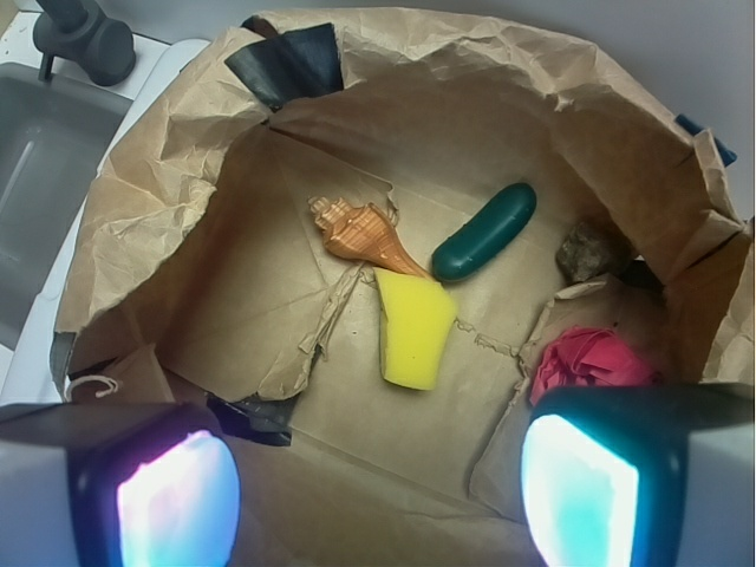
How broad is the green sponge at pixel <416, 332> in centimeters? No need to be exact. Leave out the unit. 4
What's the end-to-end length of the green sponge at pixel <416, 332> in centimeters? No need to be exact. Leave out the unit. 6
